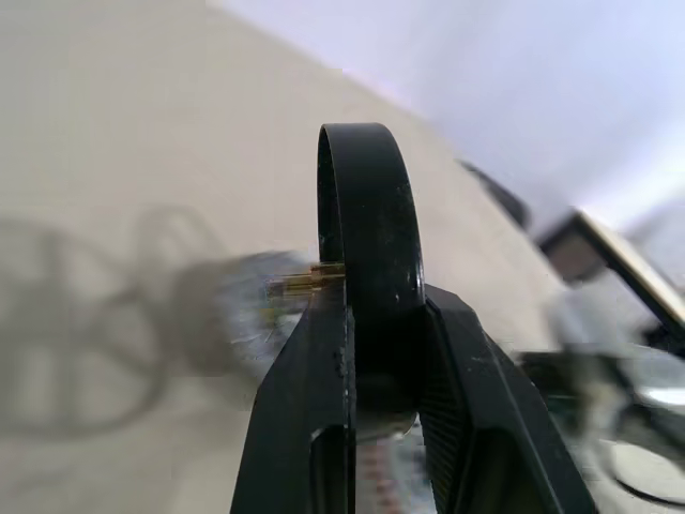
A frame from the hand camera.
Which is the far one, the rotor located at 361,203 or the point at 182,448? point at 182,448
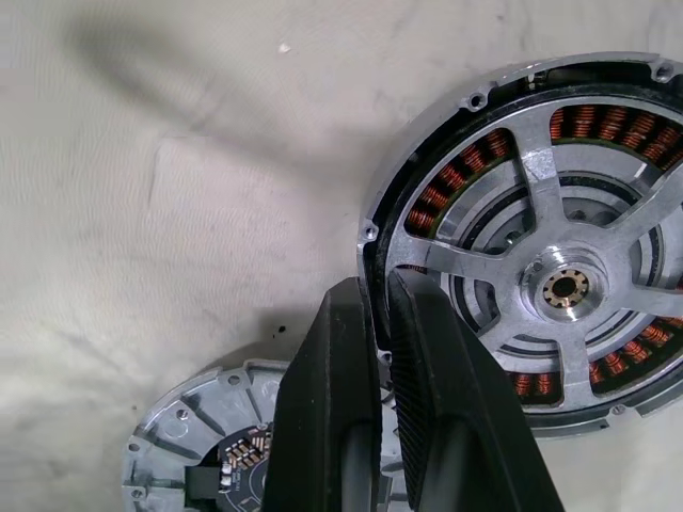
Which is the far one, the motor housing located at 426,197 or the lid located at 202,452? lid
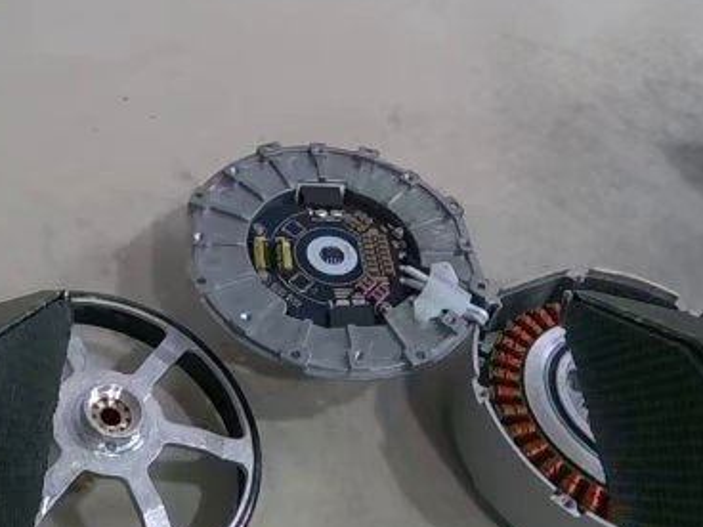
Which is the far one, the point at 350,468 or the rotor located at 121,449? point at 350,468
